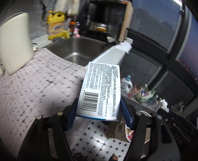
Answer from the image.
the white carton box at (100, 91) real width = 6 cm
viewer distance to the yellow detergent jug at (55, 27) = 41 cm
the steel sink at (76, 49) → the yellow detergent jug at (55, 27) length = 27 cm
